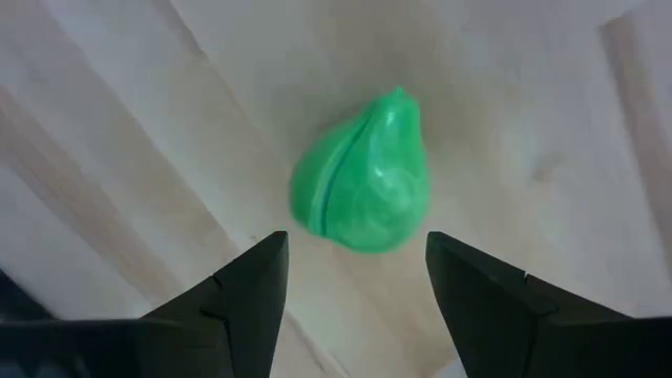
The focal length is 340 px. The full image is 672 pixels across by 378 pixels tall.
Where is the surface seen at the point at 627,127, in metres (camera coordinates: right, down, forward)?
(0.118, -0.025, 0.135)

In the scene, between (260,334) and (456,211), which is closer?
(260,334)

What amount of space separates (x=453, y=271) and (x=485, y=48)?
89 millimetres

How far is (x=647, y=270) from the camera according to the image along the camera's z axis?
0.160 meters

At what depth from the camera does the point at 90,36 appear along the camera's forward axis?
14.3 centimetres

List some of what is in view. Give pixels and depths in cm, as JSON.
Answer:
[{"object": "pale wooden desk", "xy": [126, 116], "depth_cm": 15.6}]

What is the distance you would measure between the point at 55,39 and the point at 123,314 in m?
0.154

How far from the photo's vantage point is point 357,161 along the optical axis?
0.112 m

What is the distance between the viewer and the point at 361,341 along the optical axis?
0.642 ft

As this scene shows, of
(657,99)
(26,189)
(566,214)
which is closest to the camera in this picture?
(657,99)

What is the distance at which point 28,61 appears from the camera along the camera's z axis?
0.493 ft

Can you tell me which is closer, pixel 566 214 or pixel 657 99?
pixel 657 99

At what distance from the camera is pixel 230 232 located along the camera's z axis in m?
0.175

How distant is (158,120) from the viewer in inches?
6.09

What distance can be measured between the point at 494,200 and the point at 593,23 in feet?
0.246

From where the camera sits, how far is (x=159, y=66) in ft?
0.476

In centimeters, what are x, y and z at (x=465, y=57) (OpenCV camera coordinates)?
(5.1, -5.1, 13.1)

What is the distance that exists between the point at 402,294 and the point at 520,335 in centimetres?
11.8
